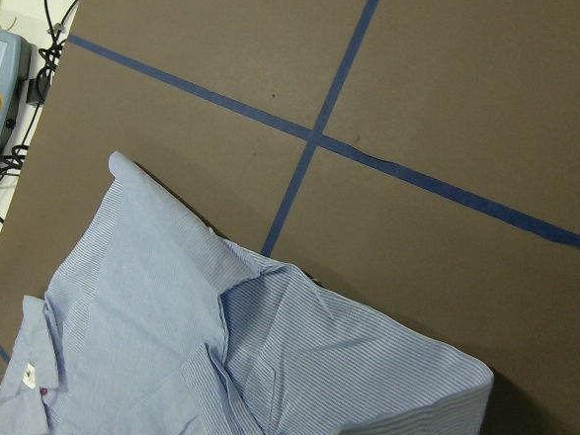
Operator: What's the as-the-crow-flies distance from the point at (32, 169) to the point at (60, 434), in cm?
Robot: 32.8 cm
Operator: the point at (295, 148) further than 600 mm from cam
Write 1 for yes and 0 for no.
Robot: 0
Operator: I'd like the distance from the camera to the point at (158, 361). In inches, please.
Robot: 17.2 in
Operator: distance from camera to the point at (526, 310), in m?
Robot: 0.290 m
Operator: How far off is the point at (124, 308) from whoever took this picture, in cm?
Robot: 47.1 cm
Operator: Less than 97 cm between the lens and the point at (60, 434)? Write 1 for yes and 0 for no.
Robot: 1
